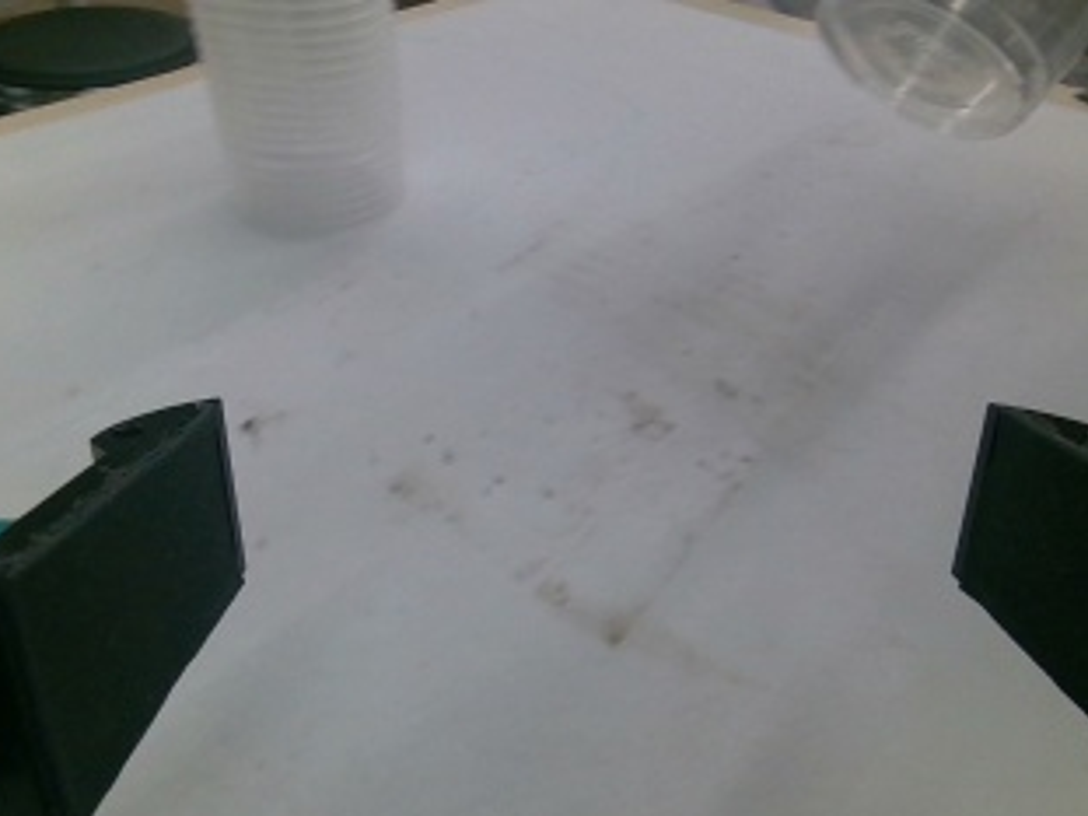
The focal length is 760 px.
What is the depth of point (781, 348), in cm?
26.4
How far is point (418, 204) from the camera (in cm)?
32.2
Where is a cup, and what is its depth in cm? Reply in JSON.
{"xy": [299, 57], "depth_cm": 25.4}
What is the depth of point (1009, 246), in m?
0.327
